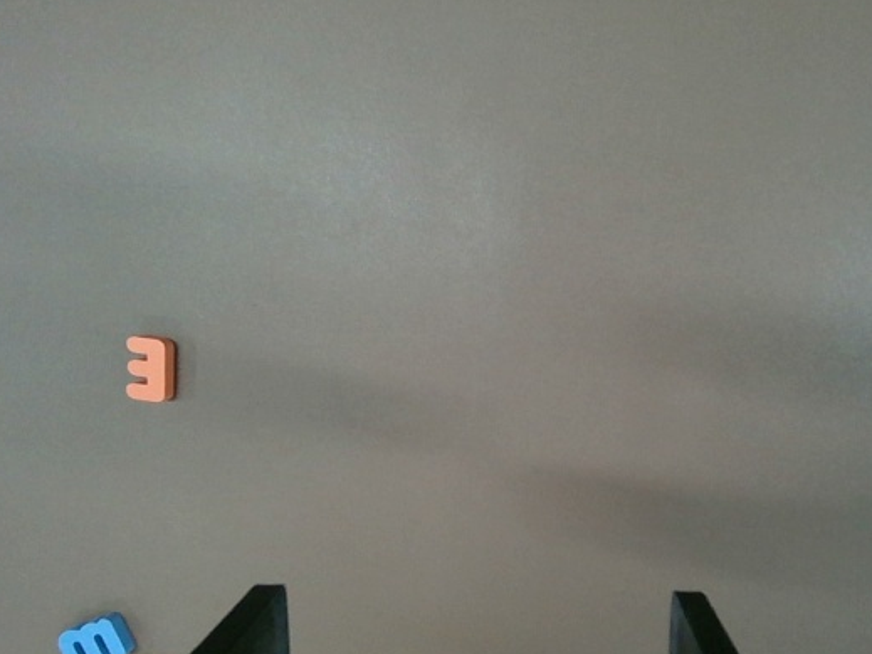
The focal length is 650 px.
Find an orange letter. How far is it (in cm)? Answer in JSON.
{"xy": [155, 369], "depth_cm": 31.6}
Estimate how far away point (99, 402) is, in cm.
33.1
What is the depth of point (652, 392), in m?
0.300
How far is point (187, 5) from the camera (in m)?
0.292
